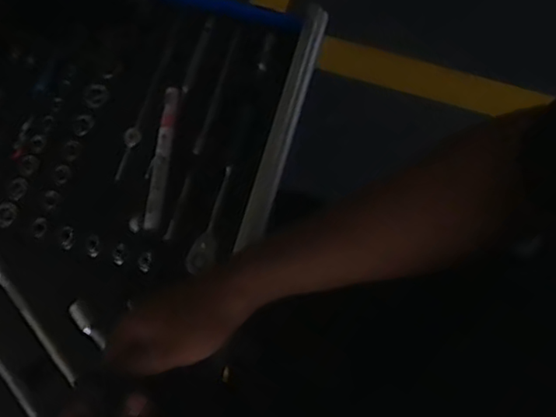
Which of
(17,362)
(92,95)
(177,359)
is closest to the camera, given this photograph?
(177,359)

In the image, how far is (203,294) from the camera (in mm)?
477

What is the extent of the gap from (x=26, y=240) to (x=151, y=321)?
0.173 meters

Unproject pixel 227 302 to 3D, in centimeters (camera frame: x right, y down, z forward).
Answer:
(-3.8, 7.1, 47.0)

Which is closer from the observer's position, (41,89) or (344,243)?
(344,243)

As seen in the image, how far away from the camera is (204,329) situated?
0.459 metres

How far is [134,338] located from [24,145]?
246 mm

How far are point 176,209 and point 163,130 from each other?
7.6 cm

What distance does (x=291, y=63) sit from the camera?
61.3cm

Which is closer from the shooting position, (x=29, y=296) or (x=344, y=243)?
(x=344, y=243)

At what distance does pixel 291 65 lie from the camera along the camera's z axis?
61.1 cm

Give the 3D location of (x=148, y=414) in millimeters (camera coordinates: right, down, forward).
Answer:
(-92, 147, 442)

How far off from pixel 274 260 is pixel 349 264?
5.8 centimetres

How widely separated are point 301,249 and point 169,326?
116mm

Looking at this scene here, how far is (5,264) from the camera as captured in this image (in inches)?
21.80

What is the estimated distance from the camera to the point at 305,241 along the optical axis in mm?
486

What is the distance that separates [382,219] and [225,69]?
0.239 meters

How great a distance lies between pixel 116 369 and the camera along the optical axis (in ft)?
1.465

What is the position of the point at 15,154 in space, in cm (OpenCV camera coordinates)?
(-25.0, -5.1, 58.3)

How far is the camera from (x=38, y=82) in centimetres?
61.7

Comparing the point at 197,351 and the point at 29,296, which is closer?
the point at 197,351

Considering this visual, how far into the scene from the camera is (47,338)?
0.541 m

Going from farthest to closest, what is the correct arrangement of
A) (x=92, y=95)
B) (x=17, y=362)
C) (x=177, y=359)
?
(x=92, y=95), (x=17, y=362), (x=177, y=359)
